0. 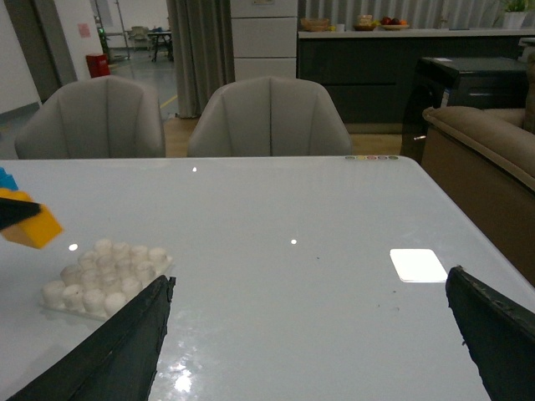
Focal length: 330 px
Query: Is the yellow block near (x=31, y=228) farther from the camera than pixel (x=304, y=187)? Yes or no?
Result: No
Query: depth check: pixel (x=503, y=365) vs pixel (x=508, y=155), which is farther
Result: pixel (x=508, y=155)
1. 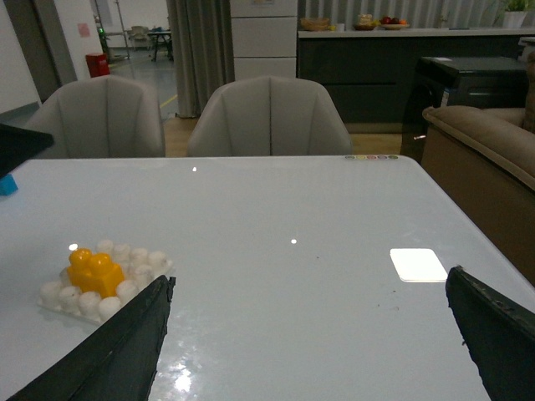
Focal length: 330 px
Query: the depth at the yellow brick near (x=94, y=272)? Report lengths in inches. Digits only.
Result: 16.6
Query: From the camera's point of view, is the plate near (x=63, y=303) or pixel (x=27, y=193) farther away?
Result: pixel (x=27, y=193)
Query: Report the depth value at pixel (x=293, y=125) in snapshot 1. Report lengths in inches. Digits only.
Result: 38.3
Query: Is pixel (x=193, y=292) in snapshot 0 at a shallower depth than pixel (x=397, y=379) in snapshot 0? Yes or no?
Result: No
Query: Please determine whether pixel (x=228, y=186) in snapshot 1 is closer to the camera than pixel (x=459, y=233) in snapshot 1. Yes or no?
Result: No
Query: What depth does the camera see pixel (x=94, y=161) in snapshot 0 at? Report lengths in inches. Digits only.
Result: 35.4
